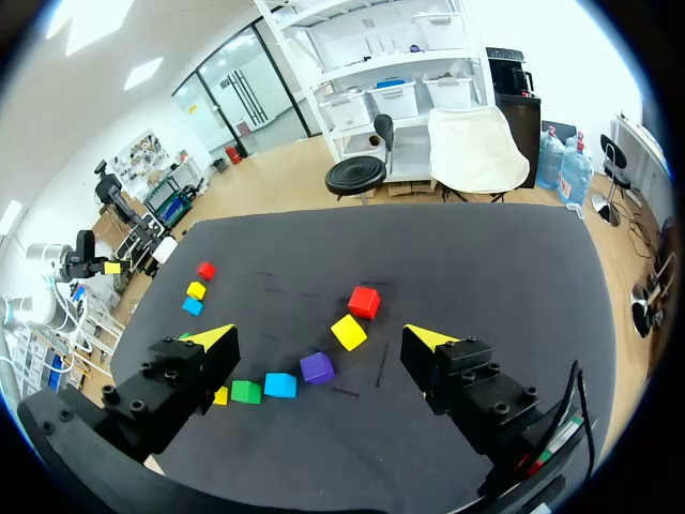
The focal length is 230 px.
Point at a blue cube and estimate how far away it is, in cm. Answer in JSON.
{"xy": [282, 384], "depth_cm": 23.8}
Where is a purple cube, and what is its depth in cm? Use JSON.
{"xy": [317, 368], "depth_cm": 23.7}
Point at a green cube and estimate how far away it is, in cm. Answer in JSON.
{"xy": [246, 391], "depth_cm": 24.3}
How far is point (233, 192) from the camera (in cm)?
311.8
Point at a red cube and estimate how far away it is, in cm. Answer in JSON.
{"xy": [365, 300], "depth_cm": 28.0}
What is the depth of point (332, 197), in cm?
199.0
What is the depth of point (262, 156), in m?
3.774
